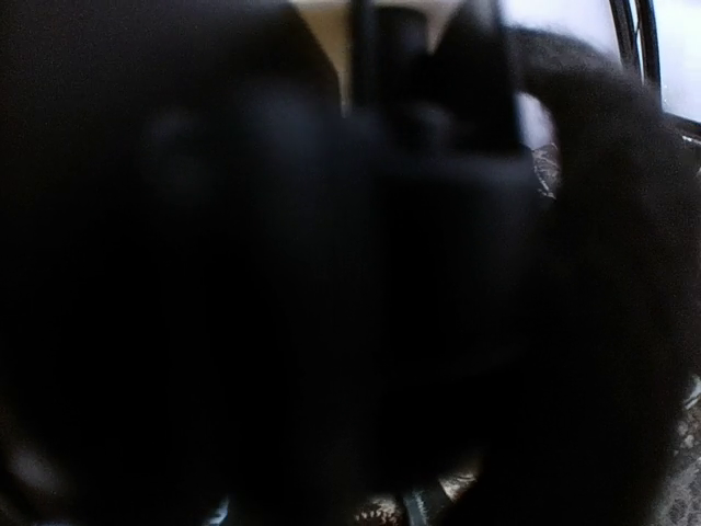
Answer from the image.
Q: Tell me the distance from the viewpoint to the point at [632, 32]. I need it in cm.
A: ~46.8 centimetres
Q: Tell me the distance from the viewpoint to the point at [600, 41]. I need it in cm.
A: ~48.7 centimetres
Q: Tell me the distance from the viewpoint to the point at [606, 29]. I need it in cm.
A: ~47.5 centimetres
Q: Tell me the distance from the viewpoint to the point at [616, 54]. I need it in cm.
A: ~50.2 centimetres
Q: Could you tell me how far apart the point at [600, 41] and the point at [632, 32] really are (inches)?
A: ~3.5 inches
